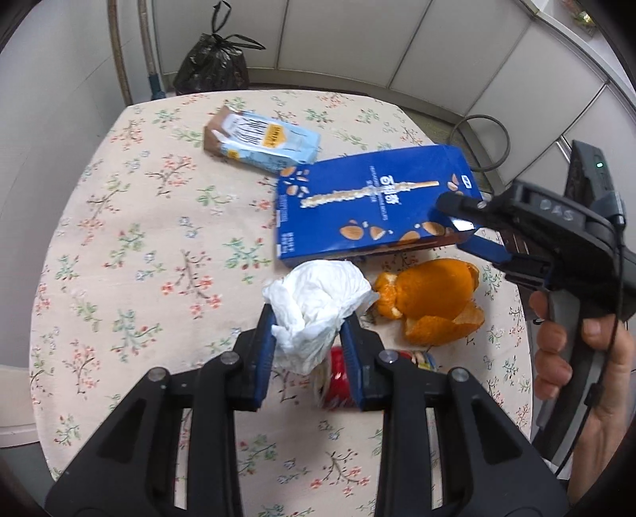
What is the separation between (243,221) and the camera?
0.708 ft

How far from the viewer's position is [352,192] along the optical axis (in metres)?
0.19

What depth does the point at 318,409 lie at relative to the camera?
0.17m

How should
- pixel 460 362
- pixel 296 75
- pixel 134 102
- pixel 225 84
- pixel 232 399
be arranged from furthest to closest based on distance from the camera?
pixel 296 75 > pixel 225 84 > pixel 134 102 > pixel 460 362 > pixel 232 399

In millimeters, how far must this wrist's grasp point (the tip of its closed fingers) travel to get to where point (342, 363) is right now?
44

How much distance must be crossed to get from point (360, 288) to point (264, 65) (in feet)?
2.62

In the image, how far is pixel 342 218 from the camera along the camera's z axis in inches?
7.35

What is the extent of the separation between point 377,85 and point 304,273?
87.7cm

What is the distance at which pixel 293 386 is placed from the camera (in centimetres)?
17.2

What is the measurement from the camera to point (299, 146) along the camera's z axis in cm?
22.9

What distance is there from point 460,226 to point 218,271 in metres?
0.20

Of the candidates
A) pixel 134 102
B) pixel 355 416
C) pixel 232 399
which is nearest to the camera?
pixel 232 399

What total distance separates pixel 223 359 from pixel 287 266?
5.14 inches

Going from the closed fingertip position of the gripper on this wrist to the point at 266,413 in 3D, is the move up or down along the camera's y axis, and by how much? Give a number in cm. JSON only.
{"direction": "down", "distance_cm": 9.3}

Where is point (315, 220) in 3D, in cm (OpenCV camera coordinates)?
(0.6, -2.4, 19.2)

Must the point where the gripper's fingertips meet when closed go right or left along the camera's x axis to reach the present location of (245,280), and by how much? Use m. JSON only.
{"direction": "left", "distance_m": 0.051}

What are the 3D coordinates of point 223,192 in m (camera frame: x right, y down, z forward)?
(-0.081, -0.055, 0.220)

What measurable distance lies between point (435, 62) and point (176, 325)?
3.245 ft

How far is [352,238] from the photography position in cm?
17.9

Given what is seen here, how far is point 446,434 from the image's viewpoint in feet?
0.16

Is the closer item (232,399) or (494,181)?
(232,399)

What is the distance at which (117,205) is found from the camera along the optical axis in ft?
0.62

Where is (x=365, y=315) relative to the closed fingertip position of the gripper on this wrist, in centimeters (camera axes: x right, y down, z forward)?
(5.1, 2.2, 7.4)

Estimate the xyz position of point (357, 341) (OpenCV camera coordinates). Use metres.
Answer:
(0.019, 0.035, 0.087)

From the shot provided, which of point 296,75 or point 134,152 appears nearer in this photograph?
point 134,152

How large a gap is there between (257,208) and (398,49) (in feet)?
2.53

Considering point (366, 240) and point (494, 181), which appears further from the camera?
point (494, 181)
